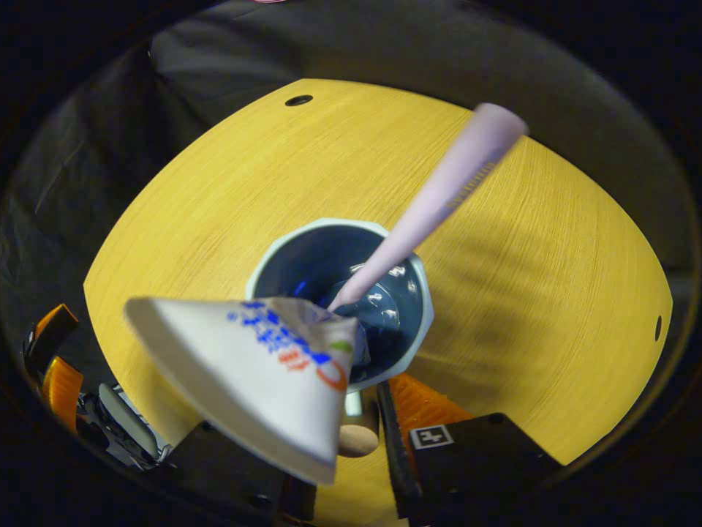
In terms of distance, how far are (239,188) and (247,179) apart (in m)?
0.016

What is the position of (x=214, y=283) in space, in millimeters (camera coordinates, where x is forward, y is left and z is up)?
(208, 138, -22)

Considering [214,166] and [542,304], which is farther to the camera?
[214,166]

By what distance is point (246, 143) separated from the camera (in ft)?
0.930

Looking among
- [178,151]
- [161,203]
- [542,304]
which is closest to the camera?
[542,304]

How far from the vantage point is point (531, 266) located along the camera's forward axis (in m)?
0.168

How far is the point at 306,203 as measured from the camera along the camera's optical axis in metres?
0.226

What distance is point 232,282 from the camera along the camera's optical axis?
205mm

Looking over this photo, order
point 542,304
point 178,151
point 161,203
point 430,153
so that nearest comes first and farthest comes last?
point 542,304 → point 430,153 → point 161,203 → point 178,151

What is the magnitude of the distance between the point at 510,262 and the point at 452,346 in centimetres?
9.9

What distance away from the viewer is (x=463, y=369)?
150 mm

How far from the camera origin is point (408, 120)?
0.854 feet

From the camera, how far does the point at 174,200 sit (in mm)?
265

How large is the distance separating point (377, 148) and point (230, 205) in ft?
0.611

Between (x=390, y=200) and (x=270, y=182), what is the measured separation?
0.138m

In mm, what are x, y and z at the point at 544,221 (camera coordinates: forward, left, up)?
(180, -204, 52)

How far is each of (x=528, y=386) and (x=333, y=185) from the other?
0.290m

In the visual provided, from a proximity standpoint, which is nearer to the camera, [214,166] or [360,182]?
[360,182]

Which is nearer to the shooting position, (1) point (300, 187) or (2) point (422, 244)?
(2) point (422, 244)

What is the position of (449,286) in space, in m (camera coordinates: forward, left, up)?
(0.175, -0.079, -0.020)

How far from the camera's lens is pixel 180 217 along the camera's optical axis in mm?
249

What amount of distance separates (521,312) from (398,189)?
6.87 inches

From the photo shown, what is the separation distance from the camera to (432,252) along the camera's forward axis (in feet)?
0.616
